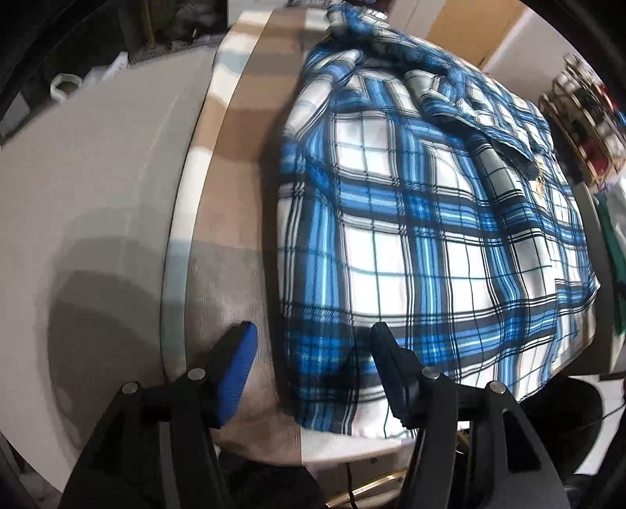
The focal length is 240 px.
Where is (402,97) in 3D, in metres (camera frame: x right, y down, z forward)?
(0.099, -0.189, 0.206)

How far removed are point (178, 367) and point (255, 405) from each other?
0.159ft

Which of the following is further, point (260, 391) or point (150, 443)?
point (260, 391)

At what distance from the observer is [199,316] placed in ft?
0.40

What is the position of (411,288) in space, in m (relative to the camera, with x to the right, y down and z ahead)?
(0.063, 0.013, 0.146)

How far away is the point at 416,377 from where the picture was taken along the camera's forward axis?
0.08 meters

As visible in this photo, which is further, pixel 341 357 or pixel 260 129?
pixel 260 129

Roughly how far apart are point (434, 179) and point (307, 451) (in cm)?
21.4

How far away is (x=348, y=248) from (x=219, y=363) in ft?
0.32

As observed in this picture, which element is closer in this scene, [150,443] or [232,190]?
[150,443]

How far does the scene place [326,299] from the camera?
12.0 cm

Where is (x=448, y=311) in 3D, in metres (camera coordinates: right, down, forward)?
(0.095, 0.030, 0.148)

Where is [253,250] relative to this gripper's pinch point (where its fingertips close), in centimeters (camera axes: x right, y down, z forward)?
(-3.5, -4.5, 0.7)

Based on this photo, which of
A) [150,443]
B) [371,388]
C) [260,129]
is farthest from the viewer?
[260,129]

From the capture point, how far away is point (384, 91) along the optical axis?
20.6 cm

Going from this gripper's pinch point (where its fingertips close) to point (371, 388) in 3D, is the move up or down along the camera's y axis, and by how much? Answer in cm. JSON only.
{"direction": "down", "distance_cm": 2.8}

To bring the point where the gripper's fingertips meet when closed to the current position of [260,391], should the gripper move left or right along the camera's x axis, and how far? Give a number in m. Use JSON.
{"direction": "left", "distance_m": 0.029}

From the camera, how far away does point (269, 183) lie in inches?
5.91

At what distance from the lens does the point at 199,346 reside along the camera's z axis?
118mm

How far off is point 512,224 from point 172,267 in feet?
0.88

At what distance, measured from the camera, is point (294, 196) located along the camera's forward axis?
0.13 m

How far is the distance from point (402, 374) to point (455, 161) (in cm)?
20.7

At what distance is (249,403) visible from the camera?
0.381 ft

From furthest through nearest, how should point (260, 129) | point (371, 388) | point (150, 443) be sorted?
point (260, 129) > point (371, 388) > point (150, 443)

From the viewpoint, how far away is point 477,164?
186 mm

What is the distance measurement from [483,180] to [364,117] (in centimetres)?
13.0

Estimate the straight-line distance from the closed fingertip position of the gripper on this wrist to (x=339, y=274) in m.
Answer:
0.03
